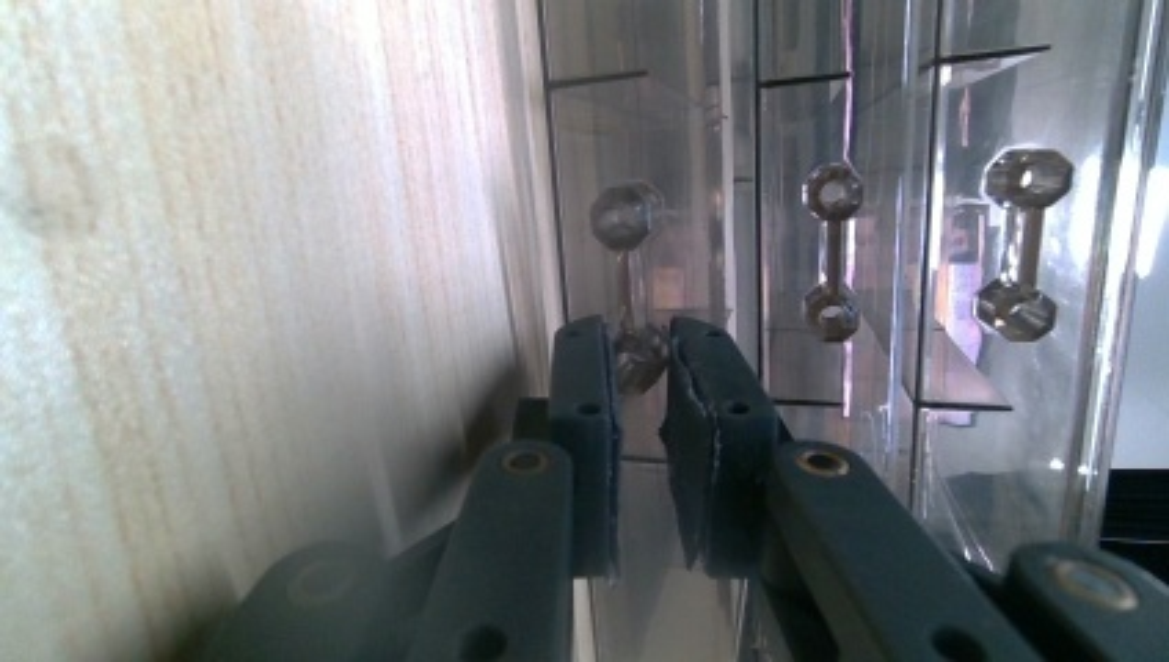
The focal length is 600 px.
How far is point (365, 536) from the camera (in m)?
0.06
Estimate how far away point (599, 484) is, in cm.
7.3
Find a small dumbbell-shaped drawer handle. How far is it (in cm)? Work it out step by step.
Pixel: (627, 219)
Opposite edges: (626, 183), (634, 393)
Apparent span = √((634 − 626)² + (393 − 183)²) = 210 px
Real span ≈ 3.5 cm
Depth = focal length × real span / apparent span = 600 × 3.5 / 210 = 10.0 cm
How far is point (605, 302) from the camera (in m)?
0.10
